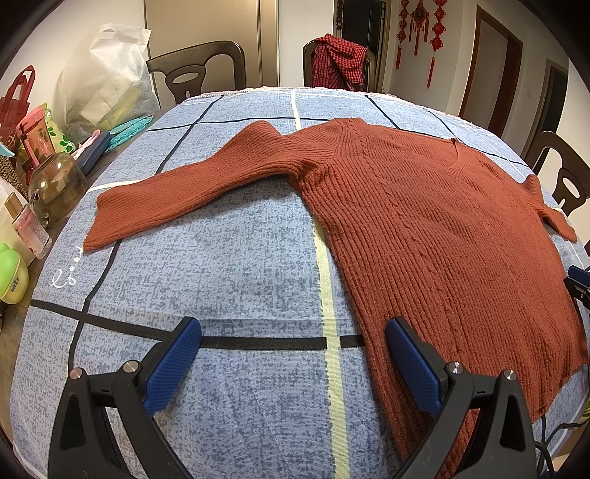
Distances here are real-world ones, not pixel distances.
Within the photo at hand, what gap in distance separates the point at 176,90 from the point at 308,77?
688 mm

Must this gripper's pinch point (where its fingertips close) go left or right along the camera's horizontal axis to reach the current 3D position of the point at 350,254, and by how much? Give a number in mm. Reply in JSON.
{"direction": "right", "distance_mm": 36}

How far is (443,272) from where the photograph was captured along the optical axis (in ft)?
0.41

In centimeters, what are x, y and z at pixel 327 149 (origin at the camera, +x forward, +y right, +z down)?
(20.9, 3.6, -10.4)

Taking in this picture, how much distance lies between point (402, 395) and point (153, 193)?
23.5 cm

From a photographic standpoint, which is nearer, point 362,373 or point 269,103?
point 362,373

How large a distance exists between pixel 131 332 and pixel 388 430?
147 mm

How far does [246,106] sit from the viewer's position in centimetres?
34.7

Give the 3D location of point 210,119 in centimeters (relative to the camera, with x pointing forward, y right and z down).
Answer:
(30.8, -13.3, -22.0)

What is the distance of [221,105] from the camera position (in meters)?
0.36

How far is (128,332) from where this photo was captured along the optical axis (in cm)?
10.3

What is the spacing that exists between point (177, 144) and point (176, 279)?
0.698 feet

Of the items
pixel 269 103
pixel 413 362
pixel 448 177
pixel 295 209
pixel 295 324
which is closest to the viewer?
pixel 413 362

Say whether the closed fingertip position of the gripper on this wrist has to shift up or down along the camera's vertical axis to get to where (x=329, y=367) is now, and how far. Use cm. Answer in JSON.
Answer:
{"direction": "down", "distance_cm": 2.0}

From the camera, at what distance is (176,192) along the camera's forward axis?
0.17 meters

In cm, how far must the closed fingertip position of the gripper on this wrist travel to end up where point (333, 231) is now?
5.8

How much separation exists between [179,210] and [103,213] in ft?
0.33

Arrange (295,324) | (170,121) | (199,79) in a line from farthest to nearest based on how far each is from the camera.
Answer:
(199,79)
(170,121)
(295,324)

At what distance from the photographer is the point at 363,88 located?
0.93 meters

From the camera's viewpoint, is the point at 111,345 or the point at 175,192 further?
the point at 175,192

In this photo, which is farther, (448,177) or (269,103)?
(269,103)

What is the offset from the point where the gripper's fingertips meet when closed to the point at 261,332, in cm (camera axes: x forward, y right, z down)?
(-2.1, -1.5, 0.5)

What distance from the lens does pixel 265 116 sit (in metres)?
0.30

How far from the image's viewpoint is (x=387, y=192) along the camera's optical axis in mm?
175

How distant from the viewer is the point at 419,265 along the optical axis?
0.13 metres

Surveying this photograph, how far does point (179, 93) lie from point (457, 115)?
2.49 metres

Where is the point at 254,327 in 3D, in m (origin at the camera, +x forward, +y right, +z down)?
(0.111, -0.019, 0.038)
